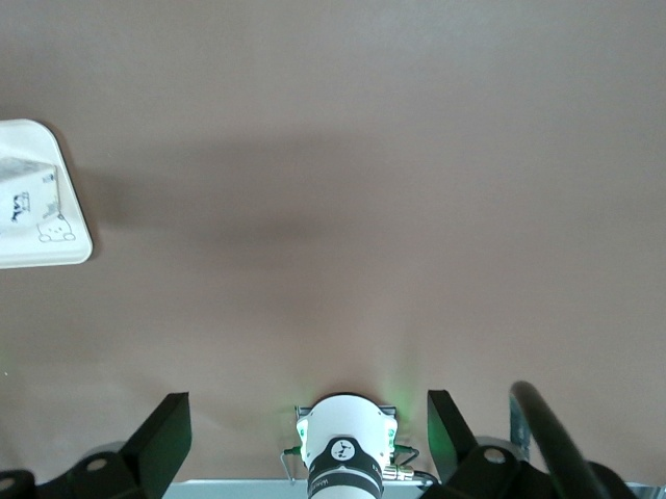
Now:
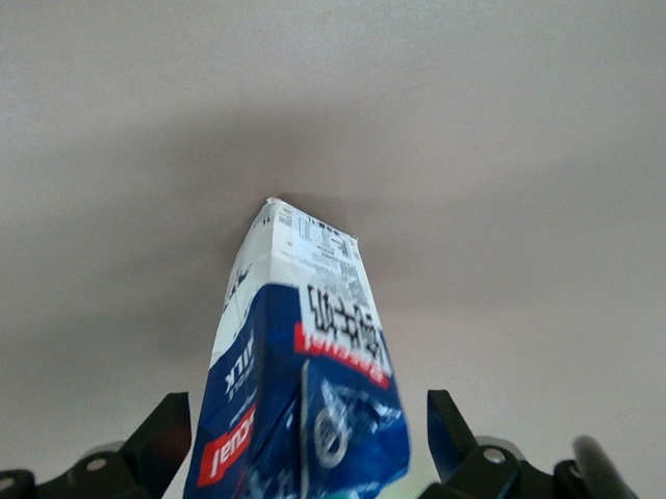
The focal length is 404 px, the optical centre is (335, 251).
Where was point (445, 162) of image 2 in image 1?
[455, 145]
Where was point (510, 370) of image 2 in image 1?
[476, 280]
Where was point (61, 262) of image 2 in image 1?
[243, 164]
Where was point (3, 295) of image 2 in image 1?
[207, 177]
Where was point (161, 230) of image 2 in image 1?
[301, 155]
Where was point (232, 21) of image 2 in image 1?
[364, 58]
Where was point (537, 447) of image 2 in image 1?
[487, 342]
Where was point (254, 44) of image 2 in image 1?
[372, 70]
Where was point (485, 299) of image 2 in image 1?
[466, 230]
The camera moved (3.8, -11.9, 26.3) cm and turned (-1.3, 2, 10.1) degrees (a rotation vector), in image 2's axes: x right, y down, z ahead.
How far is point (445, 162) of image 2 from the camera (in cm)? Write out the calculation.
Match in image 1: (455, 145)
Lens distortion: small
Corrected for the turn = (455, 145) rotated by (1.3, -2, -10.1) degrees = (420, 118)
Parallax in y = 118 - 162 = -44 px
Pixels from centre = 118 - 251 = -133 px
Depth = (focal length * move down - pixels from centre * move ahead) / parallax = (404 * (-11.9) - (-133) * 26.3) / (-44) = (-4807.6 - (-3497.9)) / (-44) = -1309.7 / (-44) = 29.8 cm
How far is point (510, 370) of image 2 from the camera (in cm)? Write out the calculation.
Match in image 1: (476, 280)
Lens distortion: small
Corrected for the turn = (476, 280) rotated by (1.3, -2, -10.1) degrees = (462, 247)
Parallax in y = 247 - 370 = -123 px
Pixels from centre = 247 - 251 = -4 px
Depth = (focal length * move down - pixels from centre * move ahead) / parallax = (404 * (-11.9) - (-4) * 26.3) / (-123) = (-4807.6 - (-105.2)) / (-123) = -4702.4 / (-123) = 38.2 cm
